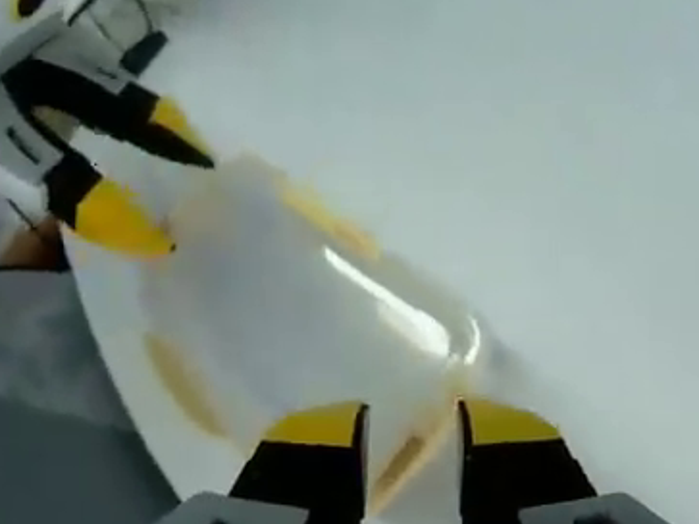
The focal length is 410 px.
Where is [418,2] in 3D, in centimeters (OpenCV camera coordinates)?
(5.8, -23.8, 31.6)

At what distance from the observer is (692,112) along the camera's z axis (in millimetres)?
185

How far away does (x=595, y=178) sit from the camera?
8.04 inches

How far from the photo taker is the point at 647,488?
14.2 cm

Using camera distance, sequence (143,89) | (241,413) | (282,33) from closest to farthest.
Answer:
1. (143,89)
2. (241,413)
3. (282,33)

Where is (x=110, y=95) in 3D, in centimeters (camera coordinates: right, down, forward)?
(-13.4, -8.3, 18.0)

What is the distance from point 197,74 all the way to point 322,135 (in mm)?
238

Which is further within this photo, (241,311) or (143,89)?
(241,311)

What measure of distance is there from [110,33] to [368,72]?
3.040 feet

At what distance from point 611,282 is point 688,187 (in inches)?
3.19

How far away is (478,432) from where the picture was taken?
0.285 ft

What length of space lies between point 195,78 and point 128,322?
28.3 cm

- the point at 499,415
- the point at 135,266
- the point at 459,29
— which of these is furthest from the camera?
the point at 135,266

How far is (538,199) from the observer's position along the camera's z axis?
215mm

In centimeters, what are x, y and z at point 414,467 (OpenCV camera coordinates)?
(3.1, 11.1, 19.7)

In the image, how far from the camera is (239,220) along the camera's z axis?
30.1 cm

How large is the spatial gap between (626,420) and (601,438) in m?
0.016

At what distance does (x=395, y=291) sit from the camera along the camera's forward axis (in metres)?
0.233

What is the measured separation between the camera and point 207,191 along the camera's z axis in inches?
12.93

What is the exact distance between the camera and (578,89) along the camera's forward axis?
8.88 inches

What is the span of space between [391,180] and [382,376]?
0.407 feet

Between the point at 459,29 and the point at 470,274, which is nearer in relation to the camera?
the point at 470,274

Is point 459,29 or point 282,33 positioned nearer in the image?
point 459,29
